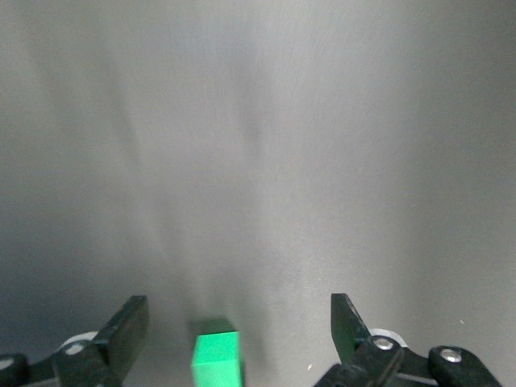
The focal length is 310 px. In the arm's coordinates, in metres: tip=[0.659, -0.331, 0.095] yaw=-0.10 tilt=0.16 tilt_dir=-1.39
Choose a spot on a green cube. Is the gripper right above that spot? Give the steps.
Green cube: pixel (215, 363)
Spot straight below the gripper: (242, 241)
Error right in the image: about -0.025 m
Error up in the image: about -0.092 m
Image right, in the arm's axes = (cos(yaw), sin(yaw)) = (cos(-0.10), sin(-0.10)) = (0.995, -0.100)
Image up, in the arm's axes = (-sin(yaw), cos(yaw)) = (0.100, 0.995)
Move = error right * image right + error up * image up = -0.025 * (0.995, -0.100) + (-0.092) * (0.100, 0.995) = (-0.034, -0.089) m
Target = tip + move = (0.659, -0.331) + (-0.034, -0.089) = (0.625, -0.420) m
Distance to move = sqrt((-0.034)^2 + (-0.089)^2) = 0.095 m
Lined up (within 0.02 m)? 0.095 >= 0.02, so no
